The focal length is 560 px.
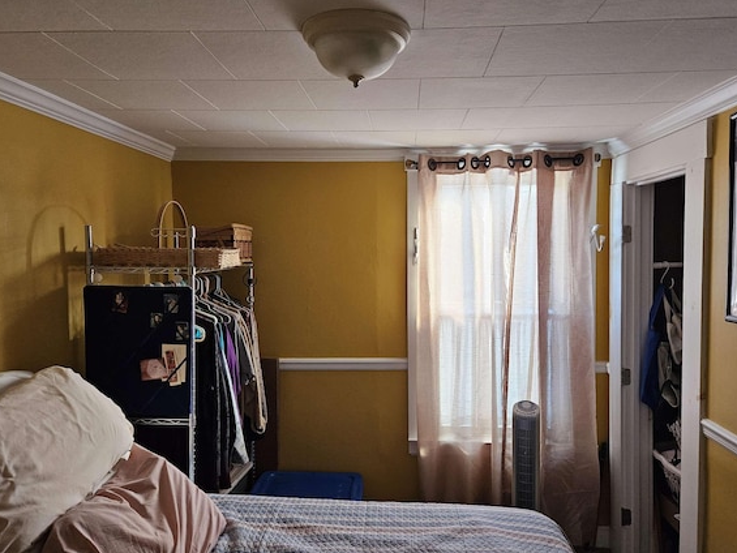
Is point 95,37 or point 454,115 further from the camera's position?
point 454,115

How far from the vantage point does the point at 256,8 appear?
1425mm

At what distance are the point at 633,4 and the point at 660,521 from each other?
2870 mm

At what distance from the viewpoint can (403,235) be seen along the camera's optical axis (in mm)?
3459

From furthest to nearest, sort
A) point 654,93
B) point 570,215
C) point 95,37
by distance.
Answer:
point 570,215, point 654,93, point 95,37

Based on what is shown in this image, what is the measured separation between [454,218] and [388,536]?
1943 mm

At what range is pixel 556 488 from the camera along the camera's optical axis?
331cm

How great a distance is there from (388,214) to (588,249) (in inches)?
46.8

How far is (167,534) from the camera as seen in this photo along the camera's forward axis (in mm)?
1608

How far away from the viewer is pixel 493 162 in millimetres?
3290

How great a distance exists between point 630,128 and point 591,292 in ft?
3.03

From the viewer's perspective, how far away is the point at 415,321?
3.44 metres

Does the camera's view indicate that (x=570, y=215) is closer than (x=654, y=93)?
No

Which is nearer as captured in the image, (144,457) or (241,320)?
(144,457)

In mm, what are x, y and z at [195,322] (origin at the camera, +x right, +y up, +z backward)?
(-785, -210, -2555)

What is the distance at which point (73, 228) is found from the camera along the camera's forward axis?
2.49 m

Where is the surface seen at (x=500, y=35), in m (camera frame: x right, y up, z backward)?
(0.37, 0.68, -1.60)

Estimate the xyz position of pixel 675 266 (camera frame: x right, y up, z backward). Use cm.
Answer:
(172, 5, -316)

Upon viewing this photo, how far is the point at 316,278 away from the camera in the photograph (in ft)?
11.5

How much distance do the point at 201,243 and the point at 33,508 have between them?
6.00ft

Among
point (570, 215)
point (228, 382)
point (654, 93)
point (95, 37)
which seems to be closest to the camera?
point (95, 37)

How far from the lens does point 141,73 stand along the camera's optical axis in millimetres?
1941

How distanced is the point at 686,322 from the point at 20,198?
9.16 feet
